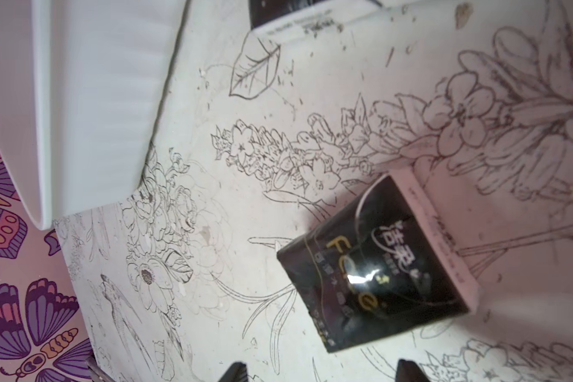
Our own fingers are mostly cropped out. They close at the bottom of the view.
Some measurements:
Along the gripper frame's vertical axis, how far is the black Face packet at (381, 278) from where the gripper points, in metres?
The gripper should go 0.028 m up.

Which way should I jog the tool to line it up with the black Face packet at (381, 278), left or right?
For the black Face packet at (381, 278), it's right.

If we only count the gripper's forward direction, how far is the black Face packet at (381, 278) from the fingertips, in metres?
It's 0.014 m.

